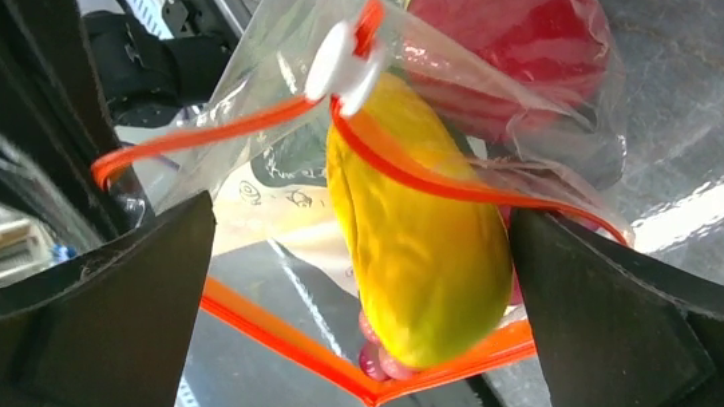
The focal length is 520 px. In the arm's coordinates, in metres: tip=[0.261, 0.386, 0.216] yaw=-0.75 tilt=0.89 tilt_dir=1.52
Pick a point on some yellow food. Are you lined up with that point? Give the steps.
Yellow food: pixel (430, 256)
Spot straight below the gripper: (360, 209)
Gap right in the image ≈ 0.026 m
Gap up in the image ≈ -0.004 m
Image right, in the arm's axes = (cos(yaw), sin(yaw)) = (cos(-0.75), sin(-0.75)) = (0.732, -0.682)
Image up, in the arm's axes = (-sin(yaw), cos(yaw)) = (0.682, 0.732)
Move = gap right × image right + gap up × image up = 0.026 × (0.732, -0.682) + (-0.004) × (0.682, 0.732) = (0.016, -0.021) m
Target = tip + move = (0.261, 0.386) + (0.016, -0.021) = (0.277, 0.365) m
Distance to move = √(0.016² + (-0.021)²) = 0.026 m
Lined up (within 0.02 m)? 0.026 ≥ 0.02, so no
